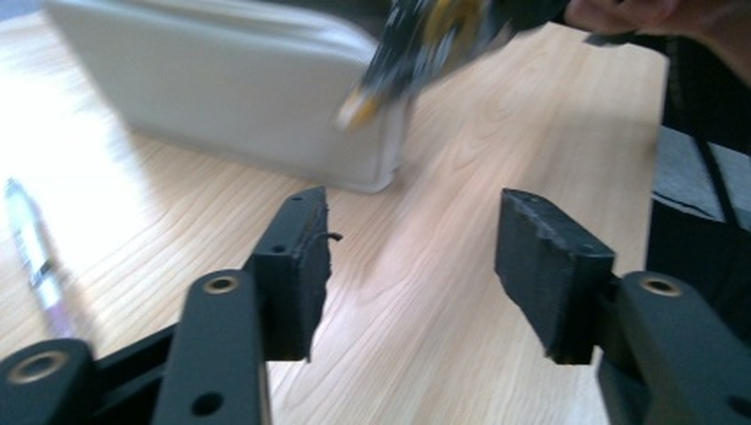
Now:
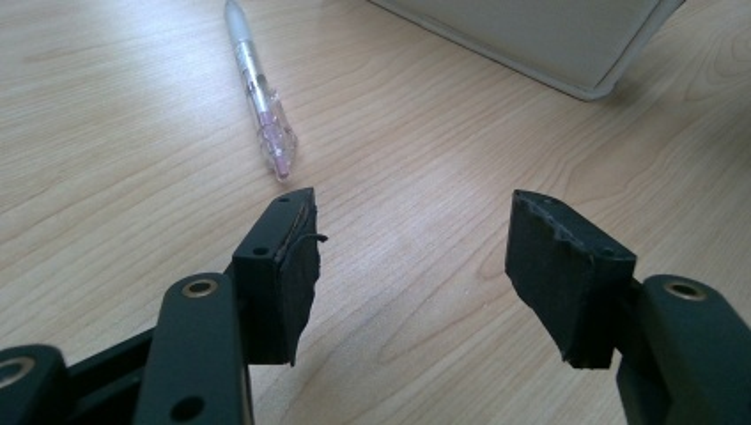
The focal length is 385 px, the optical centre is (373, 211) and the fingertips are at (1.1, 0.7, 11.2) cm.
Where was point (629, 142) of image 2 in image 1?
[412, 223]
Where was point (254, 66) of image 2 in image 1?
[42, 251]
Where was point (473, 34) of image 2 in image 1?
[265, 159]
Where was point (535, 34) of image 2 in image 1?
[311, 153]
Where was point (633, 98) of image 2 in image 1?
[413, 179]
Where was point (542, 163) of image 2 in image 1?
[342, 263]
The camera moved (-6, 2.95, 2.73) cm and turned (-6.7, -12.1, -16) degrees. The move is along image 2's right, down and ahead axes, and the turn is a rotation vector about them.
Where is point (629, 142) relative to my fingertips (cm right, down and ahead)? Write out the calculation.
Same point in image 1: (412, 223)
Lens distortion: small
With the camera's turn undone = (412, 223) rotated by (6.7, 12.1, 16) degrees = (498, 200)
Parallax in x = 498 - 629 = -131 px
Pixels from centre = 498 - 373 = 125 px
Depth = (focal length × move right - pixels from centre × move ahead) / parallax = (385 × (-6) - 125 × 2.73) / (-131) = (-2310 - 341.25) / (-131) = -2651.25 / (-131) = 20.2 cm
Right of the camera ≈ 13.6 cm
Down from the camera ≈ -3.7 cm
Offset = (right, down, depth) - fingertips = (13.6, -3.7, 20.2) - (1.1, 0.7, 11.2) = (12.5, -4.4, 9.0) cm
Between the fingers? no
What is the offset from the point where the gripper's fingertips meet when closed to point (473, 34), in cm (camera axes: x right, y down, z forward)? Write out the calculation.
Same point in image 1: (265, 159)
Lens distortion: small
With the camera's turn undone = (265, 159) rotated by (6.7, 12.1, 16) degrees = (371, 98)
Parallax in x = 371 - 473 = -102 px
Pixels from centre = 371 - 373 = -2 px
Depth = (focal length × move right - pixels from centre × move ahead) / parallax = (385 × (-6) - (-2) × 2.73) / (-102) = (-2310 - (-5.46)) / (-102) = -2304.54 / (-102) = 22.6 cm
Right of the camera = (x - centre x) × depth / focal length = (473 - 373) × 22.6 / 385 = 5.9 cm
Down from the camera = (y - centre y) × depth / focal length = (34 - 211) × 22.6 / 385 = -10.4 cm
Offset = (right, down, depth) - fingertips = (5.9, -10.4, 22.6) - (1.1, 0.7, 11.2) = (4.8, -11.1, 11.4) cm
Between the fingers? no
